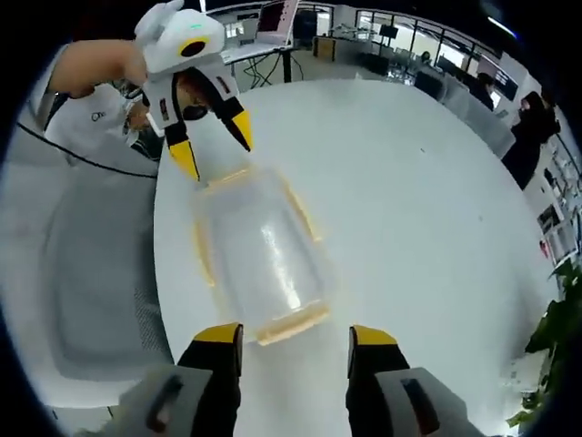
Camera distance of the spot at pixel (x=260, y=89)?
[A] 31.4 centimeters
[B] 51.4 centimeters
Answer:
B
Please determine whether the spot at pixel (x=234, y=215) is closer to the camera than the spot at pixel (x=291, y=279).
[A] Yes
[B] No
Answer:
B
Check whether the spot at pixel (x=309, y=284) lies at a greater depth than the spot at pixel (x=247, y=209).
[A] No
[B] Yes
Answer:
A
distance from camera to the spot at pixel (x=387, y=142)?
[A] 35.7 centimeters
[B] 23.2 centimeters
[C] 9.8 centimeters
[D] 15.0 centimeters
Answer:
A
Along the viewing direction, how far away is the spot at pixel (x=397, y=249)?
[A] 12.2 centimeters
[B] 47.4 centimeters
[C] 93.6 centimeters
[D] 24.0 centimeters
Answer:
D
